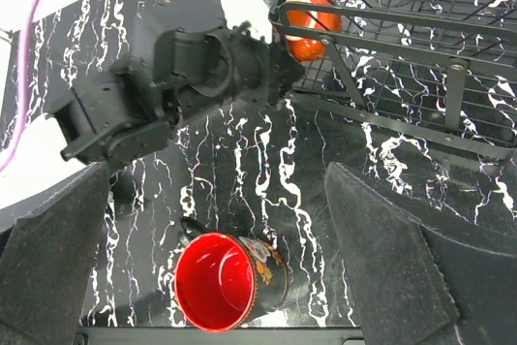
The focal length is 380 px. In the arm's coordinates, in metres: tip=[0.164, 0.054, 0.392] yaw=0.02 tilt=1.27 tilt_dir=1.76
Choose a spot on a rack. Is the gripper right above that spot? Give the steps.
Rack: pixel (424, 61)
Where the gripper would land: (370, 233)
Gap right in the picture ≈ 0.085 m
Gap up in the picture ≈ 0.098 m
Picture right, in the arm's axes = (cos(yaw), sin(yaw)) = (cos(0.02), sin(0.02)) = (1.000, 0.020)
Picture up, in the arm's axes = (-sin(yaw), cos(yaw)) = (-0.020, 1.000)
Move = gap right × picture right + gap up × picture up = 0.085 × (1.000, 0.020) + 0.098 × (-0.020, 1.000) = (0.083, 0.100) m
Goal = tip + move = (0.164, 0.054) + (0.083, 0.100) = (0.247, 0.154) m
Length of the move = √(0.083² + 0.100²) = 0.130 m
Lined up (within 0.02 m)? 0.130 ≥ 0.02, so no
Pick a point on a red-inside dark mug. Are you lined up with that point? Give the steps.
Red-inside dark mug: pixel (230, 279)
Where the gripper would land: (370, 233)
Gap right in the picture ≈ -0.168 m
Gap up in the picture ≈ -0.053 m
Picture right, in the arm's axes = (cos(yaw), sin(yaw)) = (cos(0.02), sin(0.02)) = (1.000, 0.020)
Picture up, in the arm's axes = (-sin(yaw), cos(yaw)) = (-0.020, 1.000)
Move = gap right × picture right + gap up × picture up = -0.168 × (1.000, 0.020) + (-0.053) × (-0.020, 1.000) = (-0.167, -0.056) m
Goal = tip + move = (0.164, 0.054) + (-0.167, -0.056) = (-0.003, -0.002) m
Length of the move = √((-0.167)² + (-0.056)²) = 0.176 m
Lined up (within 0.02 m)? 0.176 ≥ 0.02, so no
